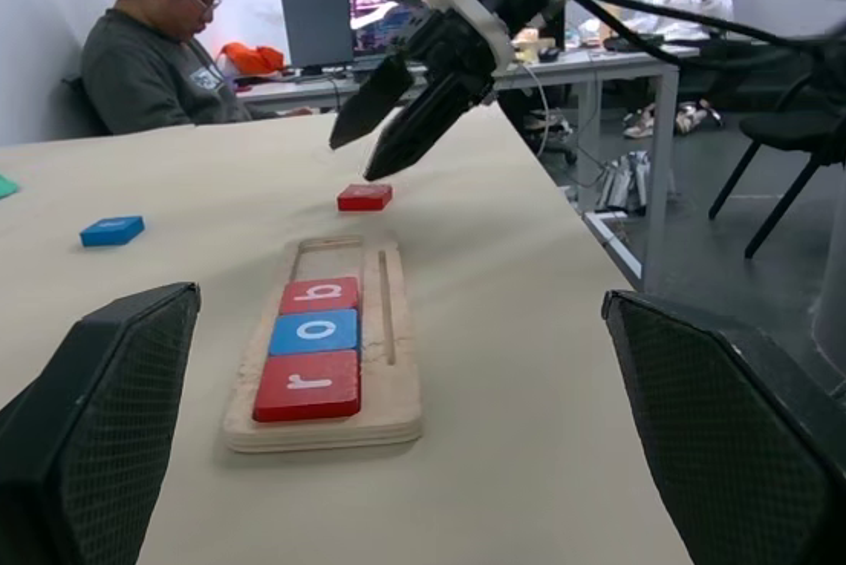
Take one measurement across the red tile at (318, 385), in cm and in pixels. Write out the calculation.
Physical span ≈ 3.0 cm
Edges: (258, 390), (358, 383)
Apparent span = sqrt((358 - 258)^2 + (390 - 383)^2) = 100 px
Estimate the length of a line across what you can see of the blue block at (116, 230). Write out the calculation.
Physical span ≈ 3.7 cm
Edges: (80, 235), (142, 228)
Apparent span = sqrt((142 - 80)^2 + (235 - 228)^2) = 62 px
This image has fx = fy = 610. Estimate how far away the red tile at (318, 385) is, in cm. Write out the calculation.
Distance from the camera = focal length * physical span / apparent span = 610 * 3.0 / 100 = 18.3 cm
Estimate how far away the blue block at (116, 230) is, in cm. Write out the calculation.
Distance from the camera = focal length * physical span / apparent span = 610 * 3.7 / 62 = 36.4 cm
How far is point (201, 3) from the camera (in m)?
0.971
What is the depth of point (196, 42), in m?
1.068
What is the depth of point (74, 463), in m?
0.060
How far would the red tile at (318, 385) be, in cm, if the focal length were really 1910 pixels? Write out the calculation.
Distance from the camera = focal length * physical span / apparent span = 1910 * 3.0 / 100 = 57.3 cm
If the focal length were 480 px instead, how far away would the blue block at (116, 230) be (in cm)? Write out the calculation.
Distance from the camera = focal length * physical span / apparent span = 480 * 3.7 / 62 = 28.6 cm
